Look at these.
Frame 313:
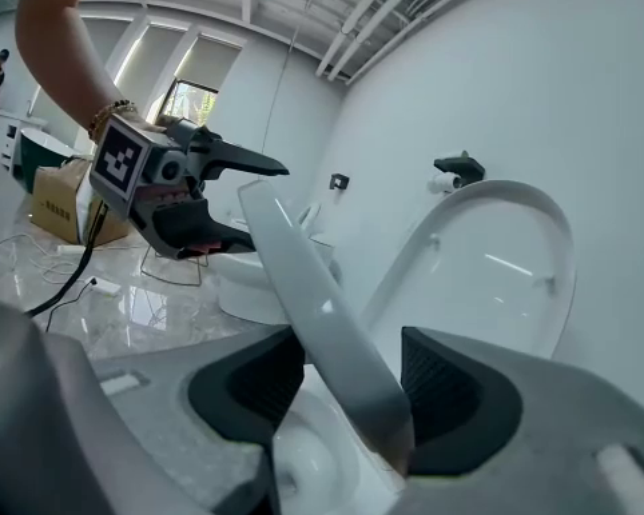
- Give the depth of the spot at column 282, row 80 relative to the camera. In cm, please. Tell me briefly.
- Somewhere near 195 centimetres.
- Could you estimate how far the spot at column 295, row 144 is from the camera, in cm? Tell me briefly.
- 226 centimetres.
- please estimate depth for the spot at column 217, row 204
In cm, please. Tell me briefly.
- About 236 centimetres from the camera.
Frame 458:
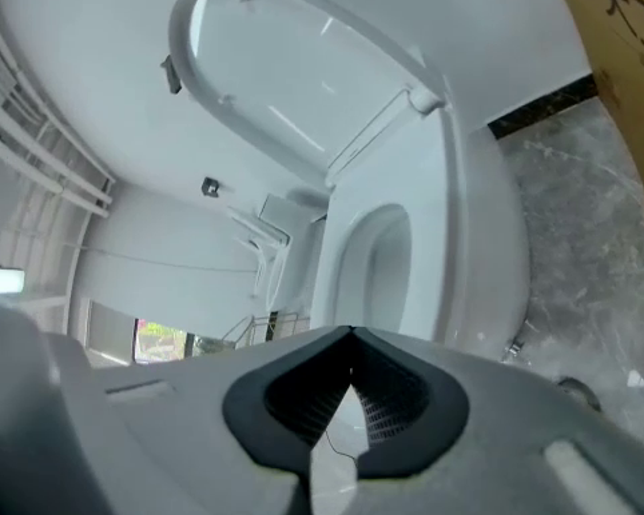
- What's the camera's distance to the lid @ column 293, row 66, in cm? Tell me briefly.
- About 28 centimetres from the camera.
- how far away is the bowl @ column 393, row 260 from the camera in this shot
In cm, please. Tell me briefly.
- The depth is 49 centimetres.
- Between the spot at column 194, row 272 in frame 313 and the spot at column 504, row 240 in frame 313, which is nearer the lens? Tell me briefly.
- The spot at column 504, row 240 in frame 313 sits closer.
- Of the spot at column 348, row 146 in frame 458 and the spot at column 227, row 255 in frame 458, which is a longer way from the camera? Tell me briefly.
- The spot at column 227, row 255 in frame 458, I'd say.
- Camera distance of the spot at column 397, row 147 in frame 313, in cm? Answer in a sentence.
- The spot at column 397, row 147 in frame 313 sits about 113 centimetres away.
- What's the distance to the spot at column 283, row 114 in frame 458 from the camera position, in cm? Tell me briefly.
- Approximately 40 centimetres.
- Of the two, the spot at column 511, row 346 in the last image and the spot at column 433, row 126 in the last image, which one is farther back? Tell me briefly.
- The spot at column 511, row 346 in the last image.
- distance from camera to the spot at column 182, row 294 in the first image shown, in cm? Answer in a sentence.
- The camera is 110 centimetres from the spot at column 182, row 294 in the first image shown.
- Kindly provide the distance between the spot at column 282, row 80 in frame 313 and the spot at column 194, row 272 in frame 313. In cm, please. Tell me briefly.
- Estimated: 237 centimetres.
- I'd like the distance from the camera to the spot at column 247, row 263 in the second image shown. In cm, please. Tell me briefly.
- It's about 257 centimetres away.
